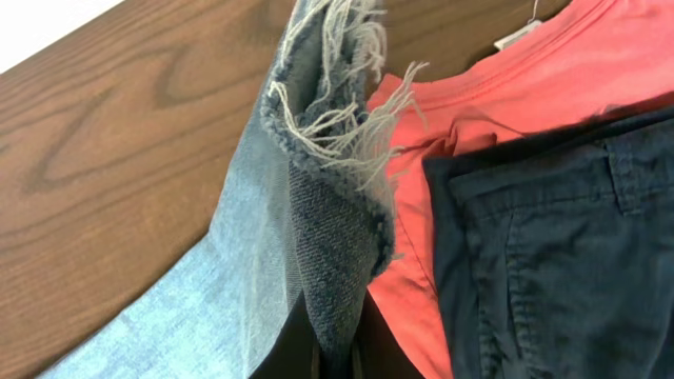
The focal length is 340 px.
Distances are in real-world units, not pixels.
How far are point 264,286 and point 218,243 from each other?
0.047 m

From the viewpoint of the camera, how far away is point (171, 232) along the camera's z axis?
263 mm

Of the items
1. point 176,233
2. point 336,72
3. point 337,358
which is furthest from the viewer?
point 176,233

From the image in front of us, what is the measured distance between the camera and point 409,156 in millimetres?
227

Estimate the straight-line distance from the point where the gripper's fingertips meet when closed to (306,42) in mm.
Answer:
76

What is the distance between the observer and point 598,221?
18.1 cm

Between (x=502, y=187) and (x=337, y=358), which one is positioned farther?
(x=502, y=187)

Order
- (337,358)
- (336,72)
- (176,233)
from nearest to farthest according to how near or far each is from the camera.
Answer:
(337,358) → (336,72) → (176,233)

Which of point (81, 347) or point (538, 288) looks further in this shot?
point (81, 347)

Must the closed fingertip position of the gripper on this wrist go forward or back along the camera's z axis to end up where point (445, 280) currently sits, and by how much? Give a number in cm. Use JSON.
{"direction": "forward", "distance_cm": 10.6}

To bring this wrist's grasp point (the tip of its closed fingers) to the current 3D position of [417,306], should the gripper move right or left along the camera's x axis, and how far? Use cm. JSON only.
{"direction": "right", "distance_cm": 5.1}

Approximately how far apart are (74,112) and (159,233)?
0.130 metres

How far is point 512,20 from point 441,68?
56mm

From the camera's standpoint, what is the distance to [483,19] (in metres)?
0.232

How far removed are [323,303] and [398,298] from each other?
0.499 feet

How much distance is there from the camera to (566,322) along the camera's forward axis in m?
0.178

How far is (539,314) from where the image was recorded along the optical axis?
0.588ft

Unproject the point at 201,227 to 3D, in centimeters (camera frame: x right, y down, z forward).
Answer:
(-10.1, 3.0, 26.0)

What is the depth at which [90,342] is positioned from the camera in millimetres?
268

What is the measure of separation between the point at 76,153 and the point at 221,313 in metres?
0.184

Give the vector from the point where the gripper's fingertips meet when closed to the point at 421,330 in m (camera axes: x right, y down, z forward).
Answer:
(0.053, 0.051, 0.111)

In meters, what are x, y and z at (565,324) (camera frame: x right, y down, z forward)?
(0.121, 0.072, 0.178)

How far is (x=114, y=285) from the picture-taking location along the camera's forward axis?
0.884 ft

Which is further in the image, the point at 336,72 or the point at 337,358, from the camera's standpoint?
the point at 336,72

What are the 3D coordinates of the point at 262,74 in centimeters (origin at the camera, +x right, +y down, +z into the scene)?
(-5.4, -8.6, 25.7)

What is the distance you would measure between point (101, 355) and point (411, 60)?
323 mm

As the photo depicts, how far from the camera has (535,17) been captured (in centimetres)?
22.6
